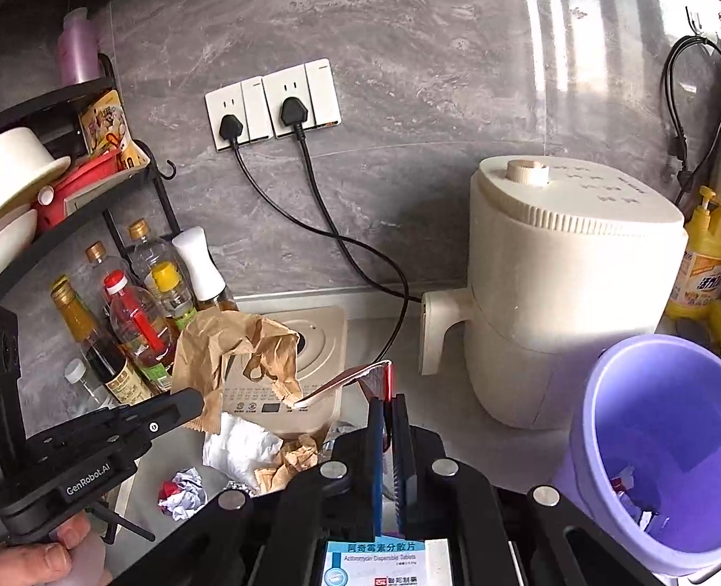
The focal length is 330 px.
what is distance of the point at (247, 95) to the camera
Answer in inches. 13.5
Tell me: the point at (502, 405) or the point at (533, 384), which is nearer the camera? point at (533, 384)
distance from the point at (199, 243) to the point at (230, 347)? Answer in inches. 11.5
